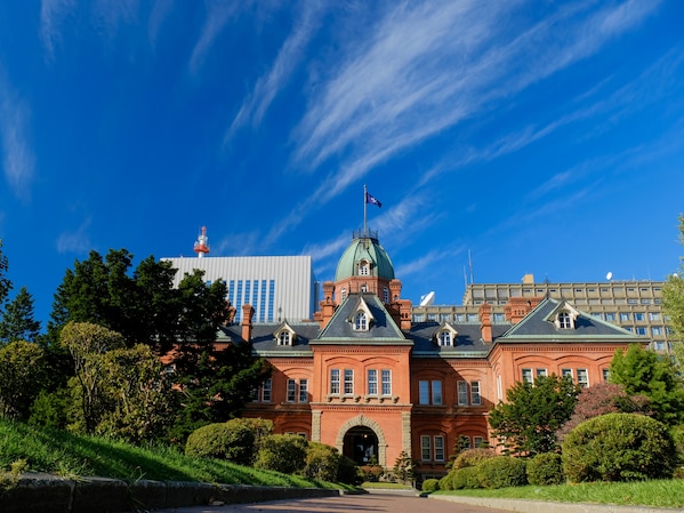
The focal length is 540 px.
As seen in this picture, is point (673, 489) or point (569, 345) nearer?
point (673, 489)

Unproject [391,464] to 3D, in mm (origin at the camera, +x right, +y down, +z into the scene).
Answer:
(3450, 14618, 37850)

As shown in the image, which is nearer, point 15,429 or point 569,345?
point 15,429

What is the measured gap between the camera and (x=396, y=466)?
3676 centimetres

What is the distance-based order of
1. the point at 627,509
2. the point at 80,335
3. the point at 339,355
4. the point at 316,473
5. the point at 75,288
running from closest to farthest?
1. the point at 627,509
2. the point at 80,335
3. the point at 316,473
4. the point at 75,288
5. the point at 339,355

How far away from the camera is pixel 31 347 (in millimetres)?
21756

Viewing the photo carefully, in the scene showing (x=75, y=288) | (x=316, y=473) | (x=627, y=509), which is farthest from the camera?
(x=75, y=288)

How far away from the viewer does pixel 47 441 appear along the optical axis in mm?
4655

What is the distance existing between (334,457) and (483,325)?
2192cm

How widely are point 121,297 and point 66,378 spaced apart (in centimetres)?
558

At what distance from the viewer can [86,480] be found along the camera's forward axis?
4079 mm

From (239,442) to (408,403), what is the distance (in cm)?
2326

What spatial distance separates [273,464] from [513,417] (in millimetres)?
14710

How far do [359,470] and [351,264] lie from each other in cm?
2595

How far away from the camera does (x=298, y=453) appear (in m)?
23.0

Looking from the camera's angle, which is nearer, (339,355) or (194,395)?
(194,395)

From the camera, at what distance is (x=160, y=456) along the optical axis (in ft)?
27.3

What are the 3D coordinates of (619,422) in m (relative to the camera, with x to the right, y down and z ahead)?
(6.34, 3.79, 12.32)

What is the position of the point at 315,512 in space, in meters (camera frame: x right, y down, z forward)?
(-0.31, 3.06, 6.44)

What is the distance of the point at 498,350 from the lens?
40.0 metres

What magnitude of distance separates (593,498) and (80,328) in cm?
1885

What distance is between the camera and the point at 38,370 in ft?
78.0

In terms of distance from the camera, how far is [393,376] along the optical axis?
39884 millimetres
